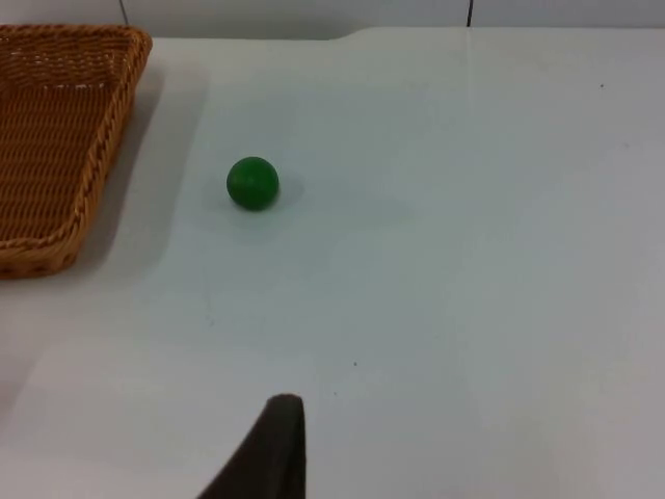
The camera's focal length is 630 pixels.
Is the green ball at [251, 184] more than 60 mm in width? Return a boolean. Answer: False
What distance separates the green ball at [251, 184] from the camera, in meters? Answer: The depth is 0.526 m.
